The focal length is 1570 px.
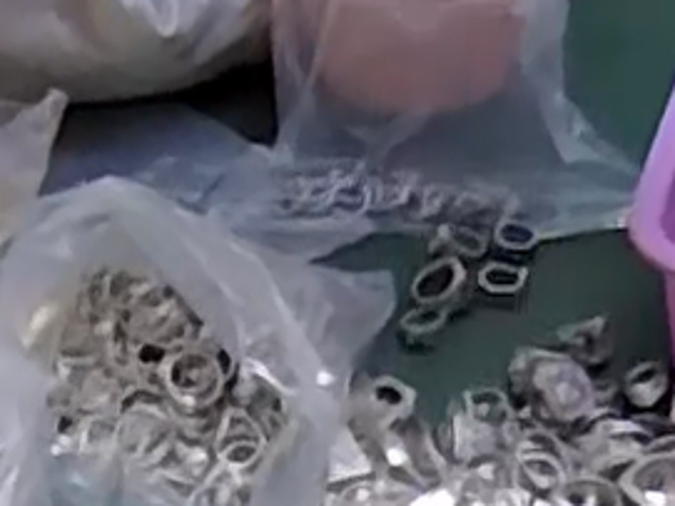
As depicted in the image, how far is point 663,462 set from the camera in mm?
580

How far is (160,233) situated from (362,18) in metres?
0.293

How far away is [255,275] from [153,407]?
0.265 ft

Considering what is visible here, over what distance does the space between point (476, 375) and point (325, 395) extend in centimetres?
16.4

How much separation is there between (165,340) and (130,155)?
243 millimetres

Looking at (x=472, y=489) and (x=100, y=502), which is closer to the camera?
(x=472, y=489)

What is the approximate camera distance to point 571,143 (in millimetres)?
735

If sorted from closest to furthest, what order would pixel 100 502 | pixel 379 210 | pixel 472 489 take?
pixel 472 489
pixel 100 502
pixel 379 210

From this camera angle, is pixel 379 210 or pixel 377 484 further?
pixel 379 210

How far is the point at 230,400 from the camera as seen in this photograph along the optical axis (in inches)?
24.43

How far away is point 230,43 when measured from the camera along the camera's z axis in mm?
848

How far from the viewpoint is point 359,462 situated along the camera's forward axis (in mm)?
589

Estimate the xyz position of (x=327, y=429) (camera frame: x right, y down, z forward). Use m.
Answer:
(-0.003, 0.063, 0.561)

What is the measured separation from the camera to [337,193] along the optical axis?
2.613 ft

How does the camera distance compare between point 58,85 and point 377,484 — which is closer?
point 377,484

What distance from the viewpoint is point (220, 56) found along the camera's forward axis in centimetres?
84.6

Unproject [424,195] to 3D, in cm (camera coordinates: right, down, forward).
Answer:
(4.3, -2.8, 79.8)

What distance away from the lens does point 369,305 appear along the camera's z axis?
0.721 meters

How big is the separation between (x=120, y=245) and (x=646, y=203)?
0.232 metres

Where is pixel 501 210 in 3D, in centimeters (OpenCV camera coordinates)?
(8.1, -2.1, 79.2)

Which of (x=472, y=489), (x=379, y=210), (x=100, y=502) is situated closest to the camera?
(x=472, y=489)

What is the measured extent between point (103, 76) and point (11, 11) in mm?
59

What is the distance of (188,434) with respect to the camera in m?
0.612
